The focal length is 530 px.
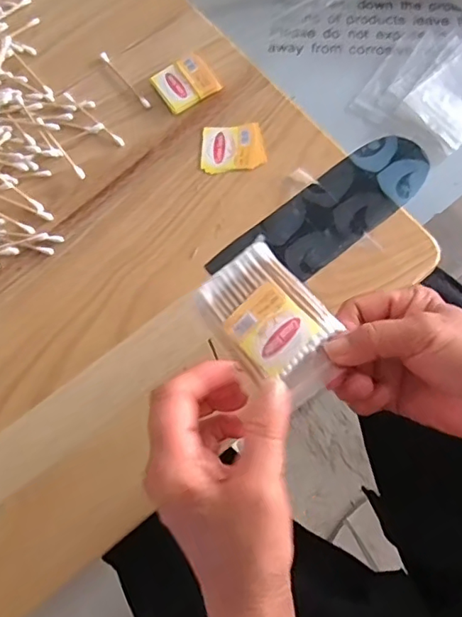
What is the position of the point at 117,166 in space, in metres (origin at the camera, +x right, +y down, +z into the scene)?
(-0.091, -0.117, 0.435)

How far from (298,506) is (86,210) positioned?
0.601m

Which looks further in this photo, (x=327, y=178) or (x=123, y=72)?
(x=123, y=72)

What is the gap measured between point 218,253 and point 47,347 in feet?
0.466

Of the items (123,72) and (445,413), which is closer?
(445,413)

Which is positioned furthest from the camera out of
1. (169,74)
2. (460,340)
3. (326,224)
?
(169,74)

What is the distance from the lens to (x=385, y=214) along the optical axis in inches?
15.50

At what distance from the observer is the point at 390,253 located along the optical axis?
38.3 cm

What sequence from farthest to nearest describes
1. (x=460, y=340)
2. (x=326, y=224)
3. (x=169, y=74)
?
(x=169, y=74) > (x=326, y=224) > (x=460, y=340)

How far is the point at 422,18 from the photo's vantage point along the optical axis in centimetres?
49.3

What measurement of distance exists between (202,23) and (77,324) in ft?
0.939

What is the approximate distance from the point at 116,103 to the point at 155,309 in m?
0.185

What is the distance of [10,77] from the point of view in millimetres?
457

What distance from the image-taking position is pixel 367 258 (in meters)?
0.384

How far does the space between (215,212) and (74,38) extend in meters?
0.218

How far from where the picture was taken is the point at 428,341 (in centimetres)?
27.3

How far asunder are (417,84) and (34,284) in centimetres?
37.9

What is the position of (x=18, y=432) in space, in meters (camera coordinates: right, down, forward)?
(-0.144, 0.084, 0.387)

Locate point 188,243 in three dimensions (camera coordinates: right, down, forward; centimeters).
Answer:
(-3.1, -5.0, 40.7)

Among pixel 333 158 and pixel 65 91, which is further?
pixel 65 91

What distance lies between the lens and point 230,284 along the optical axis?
308 millimetres

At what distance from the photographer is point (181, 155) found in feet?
1.412

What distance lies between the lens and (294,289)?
30.8 centimetres
